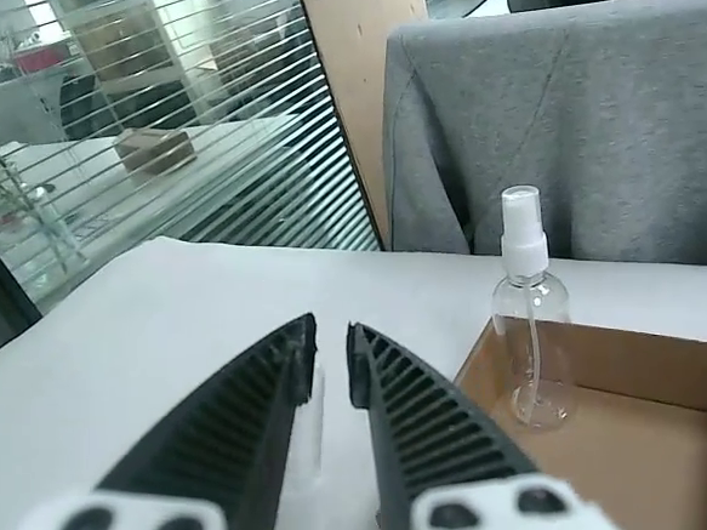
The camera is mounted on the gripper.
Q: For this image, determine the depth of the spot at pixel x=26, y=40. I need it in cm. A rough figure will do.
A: 70 centimetres.
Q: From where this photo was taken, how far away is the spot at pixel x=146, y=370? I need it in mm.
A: 497 millimetres.
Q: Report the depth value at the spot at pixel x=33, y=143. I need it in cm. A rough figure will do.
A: 72 centimetres.
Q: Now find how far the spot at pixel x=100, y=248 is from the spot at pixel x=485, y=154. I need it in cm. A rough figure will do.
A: 58 centimetres.
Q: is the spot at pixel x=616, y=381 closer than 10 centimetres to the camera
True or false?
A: False.
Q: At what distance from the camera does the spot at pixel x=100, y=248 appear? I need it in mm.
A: 802 millimetres.
